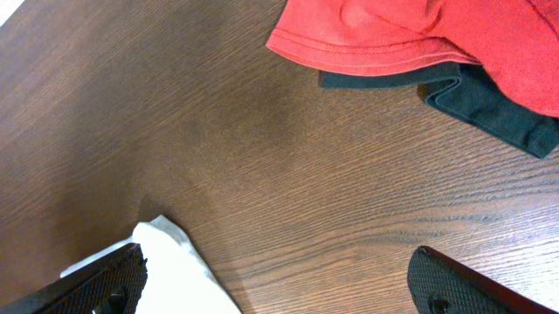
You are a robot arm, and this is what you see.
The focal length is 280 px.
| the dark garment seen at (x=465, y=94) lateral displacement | 12.3 centimetres to the right |
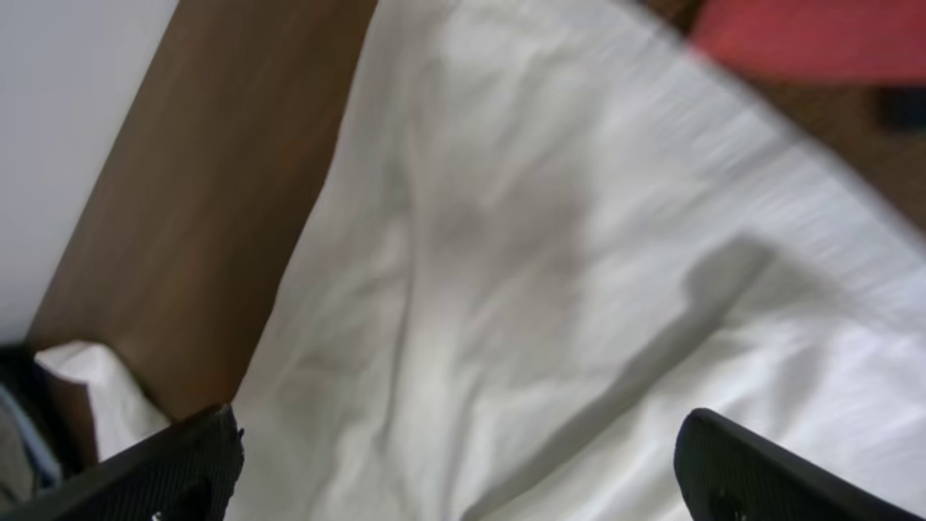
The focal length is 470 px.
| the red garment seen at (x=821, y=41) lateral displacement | 10.0 centimetres to the right |
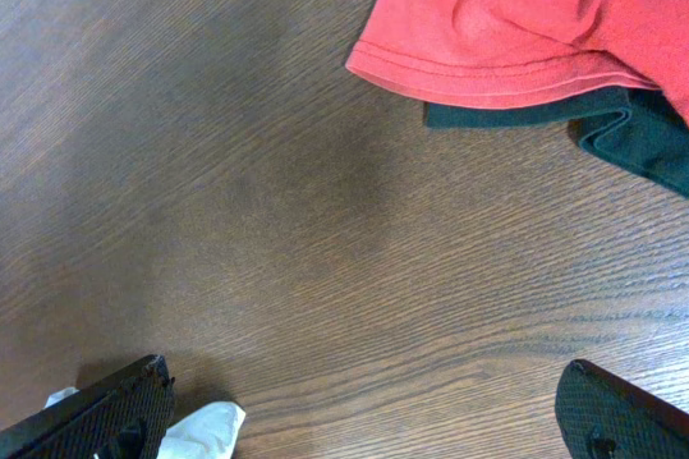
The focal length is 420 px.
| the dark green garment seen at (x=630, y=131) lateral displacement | 12.1 centimetres to the right |
